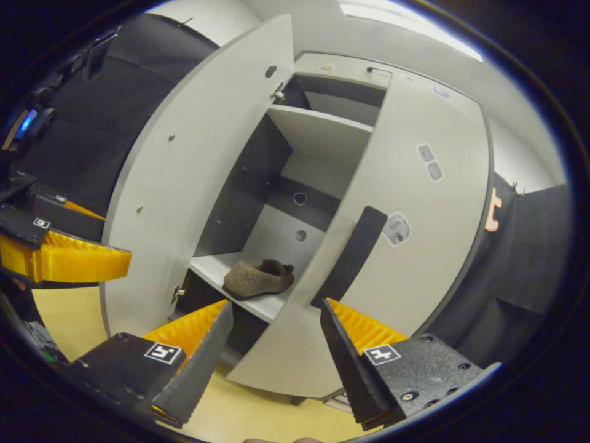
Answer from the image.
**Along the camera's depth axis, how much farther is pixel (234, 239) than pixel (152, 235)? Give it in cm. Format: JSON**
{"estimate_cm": 29.6}

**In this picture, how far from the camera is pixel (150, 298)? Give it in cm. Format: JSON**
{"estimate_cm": 30.6}

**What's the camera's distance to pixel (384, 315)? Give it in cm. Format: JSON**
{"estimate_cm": 23.5}

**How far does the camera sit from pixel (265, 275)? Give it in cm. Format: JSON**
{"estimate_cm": 37.2}

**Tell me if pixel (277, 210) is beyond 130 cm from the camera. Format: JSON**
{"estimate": false}

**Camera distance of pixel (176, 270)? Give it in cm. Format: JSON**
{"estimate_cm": 35.6}

